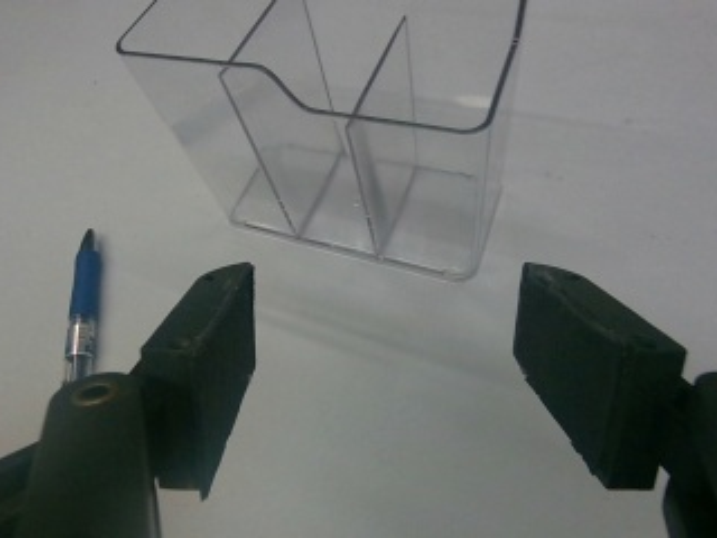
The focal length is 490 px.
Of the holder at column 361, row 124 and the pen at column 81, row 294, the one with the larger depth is the pen.
